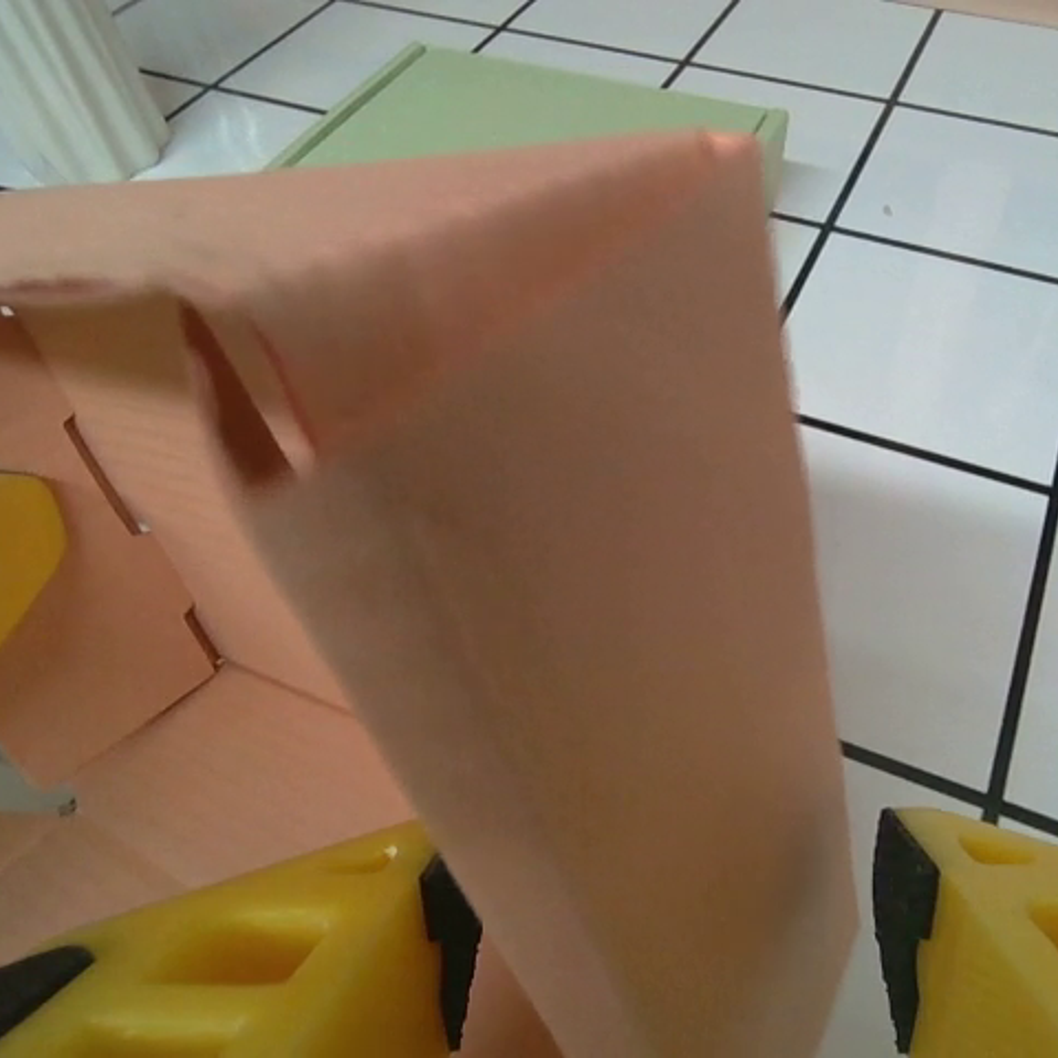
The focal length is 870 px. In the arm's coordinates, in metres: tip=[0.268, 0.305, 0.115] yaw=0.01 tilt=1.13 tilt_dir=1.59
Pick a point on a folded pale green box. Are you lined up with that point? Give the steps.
Folded pale green box: at (530, 113)
Where the gripper would land if it went straight down: (689, 1031)
Error right in the image ≈ -0.049 m
Error up in the image ≈ 0.280 m
Image right, in the arm's axes = (cos(yaw), sin(yaw)) = (cos(0.01), sin(0.01)) = (1.000, 0.010)
Image up, in the arm's axes = (-sin(yaw), cos(yaw)) = (-0.010, 1.000)
Move = error right · image right + error up · image up = -0.049 · (1.000, 0.010) + 0.280 · (-0.010, 1.000) = (-0.052, 0.280) m
New position = tip + move = (0.268, 0.305) + (-0.052, 0.280) = (0.216, 0.585) m
Distance to move = √((-0.052)² + 0.280²) = 0.285 m
Lined up (within 0.02 m)? 0.285 ≥ 0.02, so no
